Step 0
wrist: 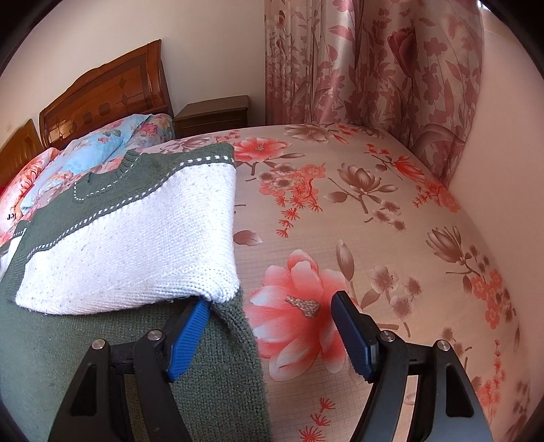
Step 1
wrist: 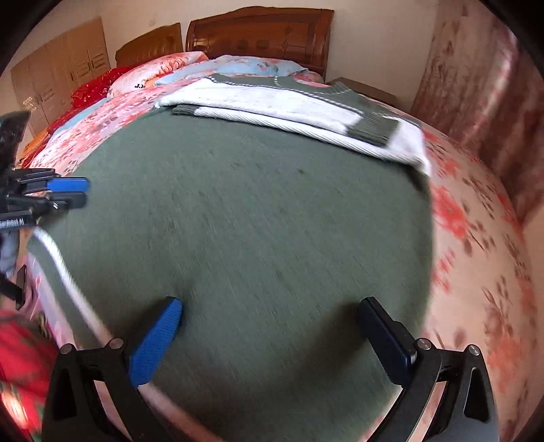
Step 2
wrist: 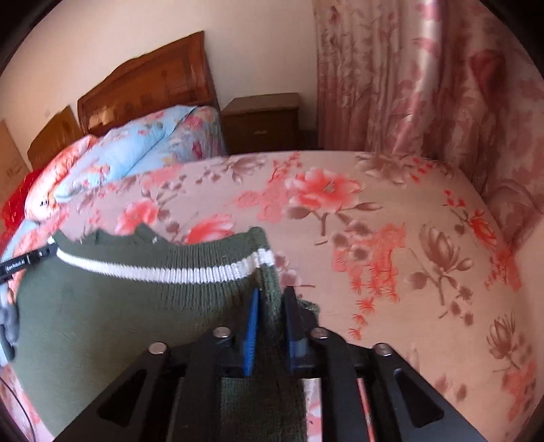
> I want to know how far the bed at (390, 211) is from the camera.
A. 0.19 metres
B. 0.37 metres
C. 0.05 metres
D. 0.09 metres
A.
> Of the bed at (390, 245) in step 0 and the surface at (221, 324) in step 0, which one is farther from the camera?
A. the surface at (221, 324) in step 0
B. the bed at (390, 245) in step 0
B.
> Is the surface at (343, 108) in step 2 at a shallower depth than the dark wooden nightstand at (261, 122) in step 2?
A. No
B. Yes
B.
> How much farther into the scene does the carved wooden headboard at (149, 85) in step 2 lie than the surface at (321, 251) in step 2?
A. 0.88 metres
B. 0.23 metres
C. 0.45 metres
A.
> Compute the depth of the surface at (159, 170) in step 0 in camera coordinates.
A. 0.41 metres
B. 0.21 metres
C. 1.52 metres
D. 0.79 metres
B.
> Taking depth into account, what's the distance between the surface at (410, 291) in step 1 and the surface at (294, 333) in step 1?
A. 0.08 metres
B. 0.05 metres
A.
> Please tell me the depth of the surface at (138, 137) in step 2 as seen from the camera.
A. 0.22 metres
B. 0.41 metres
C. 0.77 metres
C.
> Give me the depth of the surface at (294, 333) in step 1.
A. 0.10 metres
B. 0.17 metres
A.
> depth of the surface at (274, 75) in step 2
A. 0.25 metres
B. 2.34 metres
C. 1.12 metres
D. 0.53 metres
C.
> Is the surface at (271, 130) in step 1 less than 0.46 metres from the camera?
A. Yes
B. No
A.
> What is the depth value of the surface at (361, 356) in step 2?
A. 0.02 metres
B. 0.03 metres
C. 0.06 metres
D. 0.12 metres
C.
